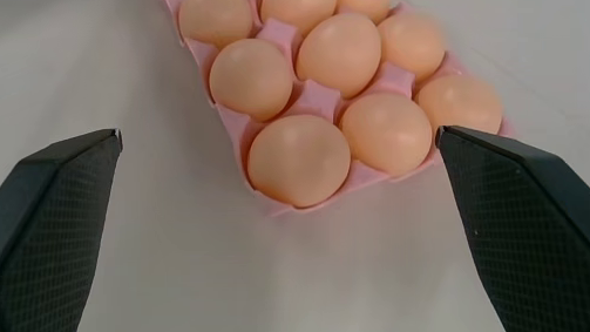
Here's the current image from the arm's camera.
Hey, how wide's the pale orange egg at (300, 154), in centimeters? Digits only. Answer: 4.0
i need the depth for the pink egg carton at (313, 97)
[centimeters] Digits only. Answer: 21.5
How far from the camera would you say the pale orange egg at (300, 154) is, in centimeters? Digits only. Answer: 18.8
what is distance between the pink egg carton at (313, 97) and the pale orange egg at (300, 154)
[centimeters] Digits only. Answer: 3.7
